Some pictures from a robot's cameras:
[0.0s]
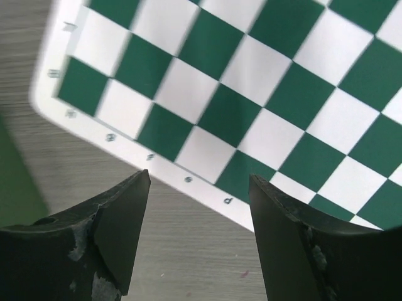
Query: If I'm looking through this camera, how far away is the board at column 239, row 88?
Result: ~17.7 centimeters
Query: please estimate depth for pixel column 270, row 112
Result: ~18.0 centimeters
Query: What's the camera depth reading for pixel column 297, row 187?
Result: ~19.5 centimeters
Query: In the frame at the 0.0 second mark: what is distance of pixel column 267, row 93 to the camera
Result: ~17.6 centimeters
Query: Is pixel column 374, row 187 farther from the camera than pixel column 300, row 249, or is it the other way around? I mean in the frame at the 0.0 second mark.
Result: pixel column 374, row 187
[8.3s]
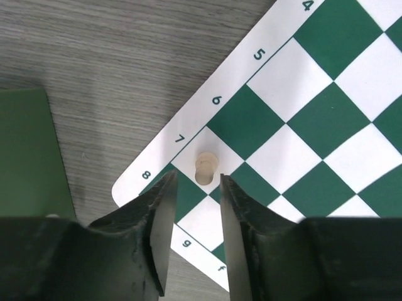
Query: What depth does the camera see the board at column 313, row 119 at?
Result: ~15.7 centimeters
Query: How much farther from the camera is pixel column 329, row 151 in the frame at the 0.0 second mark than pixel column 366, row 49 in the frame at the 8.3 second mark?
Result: 4.1 centimeters
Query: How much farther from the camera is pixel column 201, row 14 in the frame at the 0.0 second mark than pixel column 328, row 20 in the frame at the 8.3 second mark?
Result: 2.7 centimeters
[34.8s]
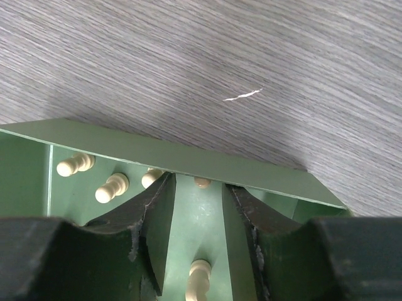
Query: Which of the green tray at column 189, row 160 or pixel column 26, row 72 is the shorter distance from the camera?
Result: the green tray at column 189, row 160
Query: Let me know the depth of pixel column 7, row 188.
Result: ~16.0 centimeters
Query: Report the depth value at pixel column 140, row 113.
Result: ~17.3 centimeters
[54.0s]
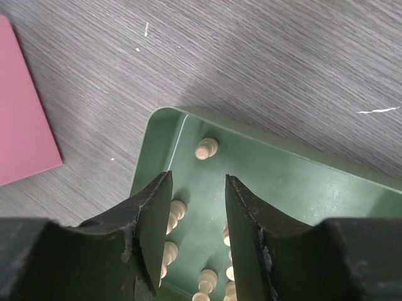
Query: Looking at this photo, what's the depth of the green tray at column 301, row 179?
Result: ~19.1 centimeters
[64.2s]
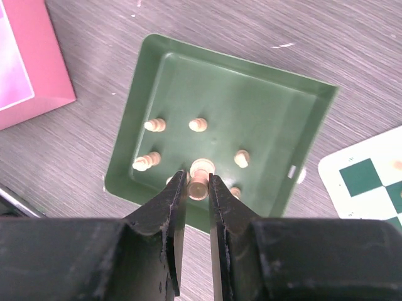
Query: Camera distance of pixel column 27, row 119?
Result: ~35.1 centimeters
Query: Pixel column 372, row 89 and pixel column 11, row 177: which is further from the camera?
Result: pixel column 11, row 177
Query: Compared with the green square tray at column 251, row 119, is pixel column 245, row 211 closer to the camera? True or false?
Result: true
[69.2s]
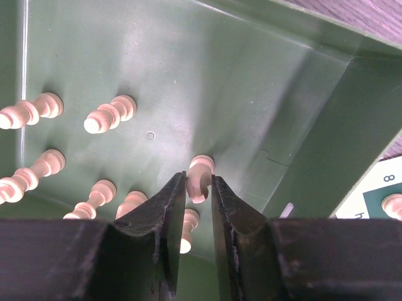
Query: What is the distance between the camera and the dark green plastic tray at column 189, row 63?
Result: ~14.5 centimeters
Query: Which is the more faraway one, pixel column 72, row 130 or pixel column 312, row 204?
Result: pixel column 72, row 130
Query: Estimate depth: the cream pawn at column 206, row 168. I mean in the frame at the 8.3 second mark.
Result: ~14.9 centimeters
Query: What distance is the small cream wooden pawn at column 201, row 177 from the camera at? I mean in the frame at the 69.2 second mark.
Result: ~14.4 centimeters
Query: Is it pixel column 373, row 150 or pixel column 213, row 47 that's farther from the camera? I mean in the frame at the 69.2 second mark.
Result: pixel column 213, row 47
